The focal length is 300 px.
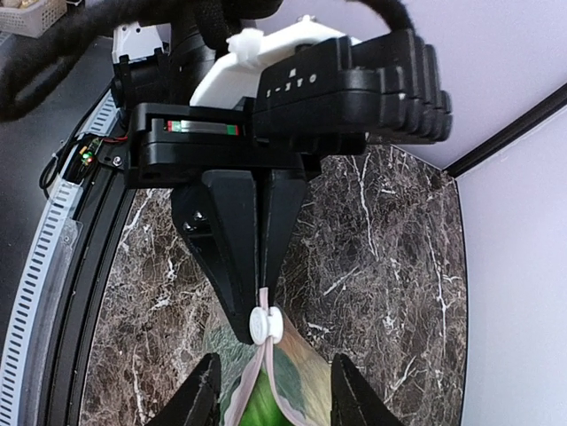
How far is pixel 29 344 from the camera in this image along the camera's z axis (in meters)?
0.285

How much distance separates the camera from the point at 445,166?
762mm

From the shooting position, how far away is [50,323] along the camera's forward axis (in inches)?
12.11

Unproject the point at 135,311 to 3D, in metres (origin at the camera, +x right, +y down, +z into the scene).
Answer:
(-0.187, 0.130, 0.361)

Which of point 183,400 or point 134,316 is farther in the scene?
point 134,316

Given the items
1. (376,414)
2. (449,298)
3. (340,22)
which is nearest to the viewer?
(376,414)

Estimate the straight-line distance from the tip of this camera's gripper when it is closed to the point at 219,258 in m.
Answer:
0.065

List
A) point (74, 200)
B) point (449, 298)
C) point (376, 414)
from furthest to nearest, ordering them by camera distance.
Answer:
point (449, 298) → point (74, 200) → point (376, 414)

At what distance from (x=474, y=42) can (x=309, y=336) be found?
60.4cm

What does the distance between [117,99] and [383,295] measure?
1.729 feet

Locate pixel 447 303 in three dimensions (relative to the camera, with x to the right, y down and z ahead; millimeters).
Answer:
(368, 190, 556)

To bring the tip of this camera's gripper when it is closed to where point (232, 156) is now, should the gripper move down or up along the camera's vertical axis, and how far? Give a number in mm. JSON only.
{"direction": "up", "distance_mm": 73}

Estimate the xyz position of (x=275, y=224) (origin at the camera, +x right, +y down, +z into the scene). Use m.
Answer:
(0.000, 0.005, 0.125)

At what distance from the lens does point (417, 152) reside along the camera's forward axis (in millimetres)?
692

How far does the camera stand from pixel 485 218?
2.052 feet

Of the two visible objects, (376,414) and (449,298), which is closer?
(376,414)

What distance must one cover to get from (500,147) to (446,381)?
0.570 meters

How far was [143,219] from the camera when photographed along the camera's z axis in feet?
1.346

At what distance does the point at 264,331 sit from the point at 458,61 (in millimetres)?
624

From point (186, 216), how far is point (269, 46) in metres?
0.091

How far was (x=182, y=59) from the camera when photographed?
13.9cm

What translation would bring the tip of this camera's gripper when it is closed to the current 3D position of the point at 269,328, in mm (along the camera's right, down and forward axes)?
(-3, -6, 22)

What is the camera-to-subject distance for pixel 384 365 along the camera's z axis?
456 millimetres

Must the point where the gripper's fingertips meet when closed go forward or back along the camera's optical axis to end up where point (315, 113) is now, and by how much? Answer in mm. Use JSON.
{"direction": "back", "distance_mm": 28}

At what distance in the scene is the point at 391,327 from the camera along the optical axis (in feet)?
1.603

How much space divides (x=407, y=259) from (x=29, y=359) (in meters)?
0.655

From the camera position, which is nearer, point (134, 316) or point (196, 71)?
point (196, 71)
